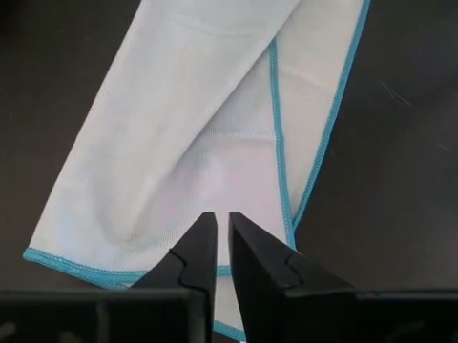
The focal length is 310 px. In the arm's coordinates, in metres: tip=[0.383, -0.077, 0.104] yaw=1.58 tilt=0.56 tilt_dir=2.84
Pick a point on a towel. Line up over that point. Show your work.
Towel: pixel (202, 139)
Where the gripper would land: (181, 230)
Offset right in the picture: about 0.016 m
Offset up in the picture: about 0.065 m
Picture right, in the arm's axes = (cos(yaw), sin(yaw)) = (cos(1.58), sin(1.58)) = (-0.009, 1.000)
Picture up, in the arm's axes = (-sin(yaw), cos(yaw)) = (-1.000, -0.009)
Move = offset right * picture right + offset up * picture up = 0.016 * (-0.009, 1.000) + 0.065 * (-1.000, -0.009) = (-0.065, 0.015) m
Goal = tip + move = (0.383, -0.077) + (-0.065, 0.015) = (0.318, -0.062) m
Length of the move = sqrt((-0.065)^2 + 0.015^2) = 0.067 m
Already lined up (within 0.02 m)? 0.067 >= 0.02, so no
